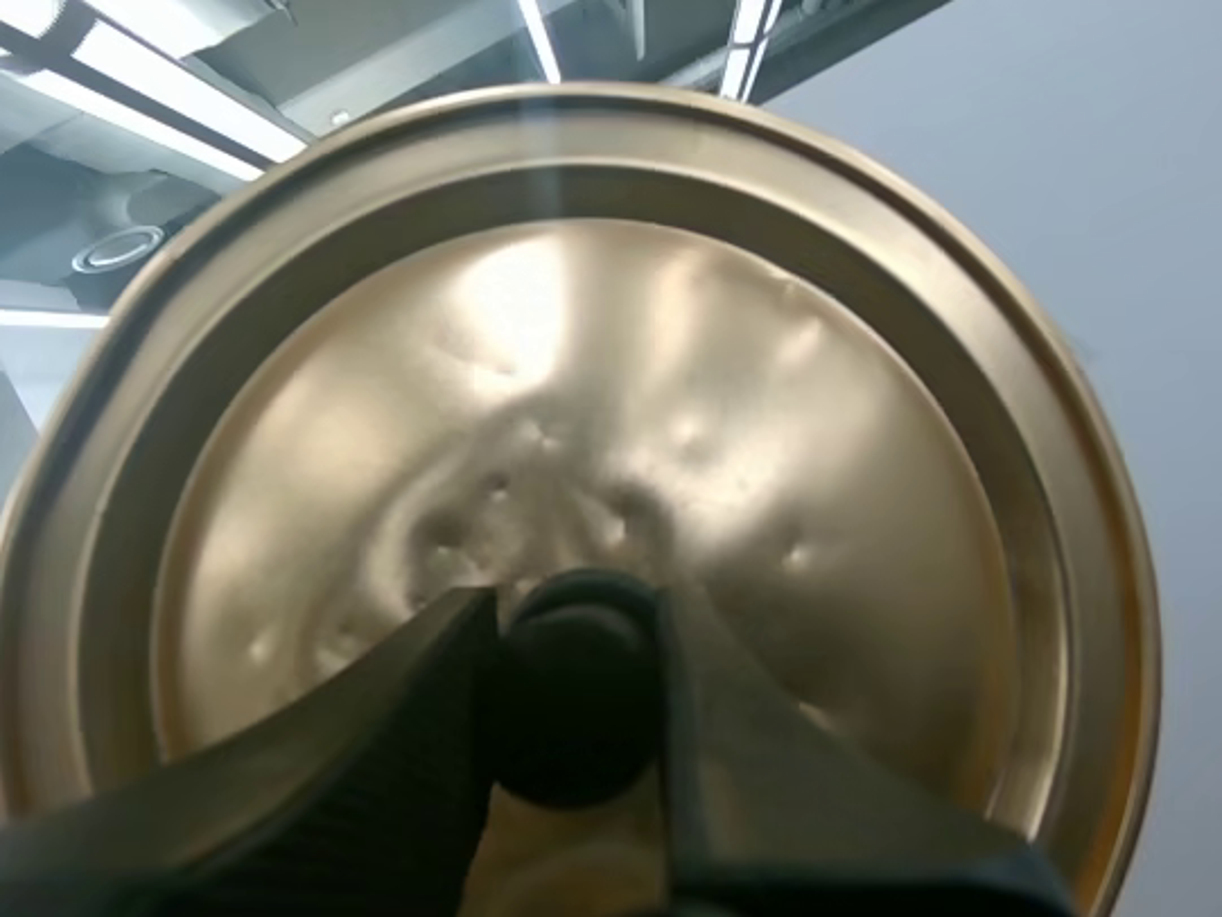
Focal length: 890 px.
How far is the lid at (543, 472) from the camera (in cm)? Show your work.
Real size ≈ 17.2 cm
Endpoints: (56, 423), (1141, 533)
Size in pixels = √((1141 − 56)² + (533 − 423)²) = 1091 px
Distance = focal length × real size ÷ size in pixels = 890 × 17.2 ÷ 1091 = 14.0 cm
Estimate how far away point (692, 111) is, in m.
0.15
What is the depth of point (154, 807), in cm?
6.7
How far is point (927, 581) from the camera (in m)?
0.14
